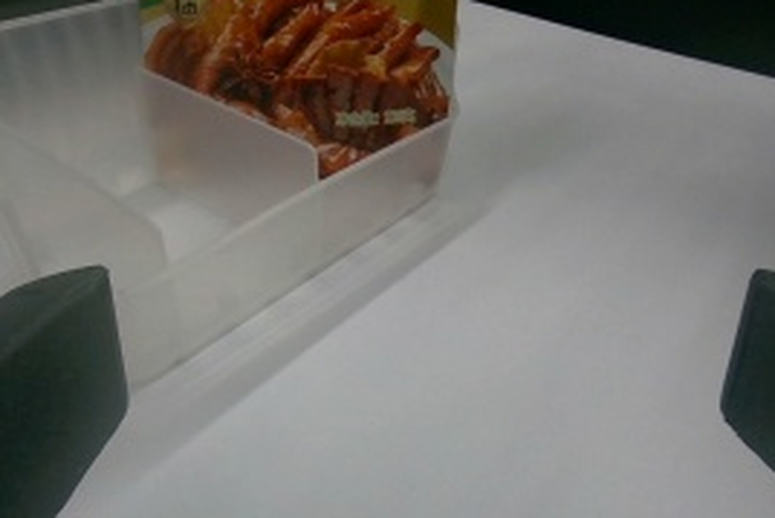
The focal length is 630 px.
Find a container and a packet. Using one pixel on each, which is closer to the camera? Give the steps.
Container: pixel (114, 201), depth ≈ 22.3 cm
Packet: pixel (310, 41), depth ≈ 31.0 cm
Compare the depths: 22.3 < 31.0
Closer to the camera: container
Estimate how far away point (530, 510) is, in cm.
20.8
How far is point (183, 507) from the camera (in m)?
0.201
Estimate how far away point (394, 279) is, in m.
0.298
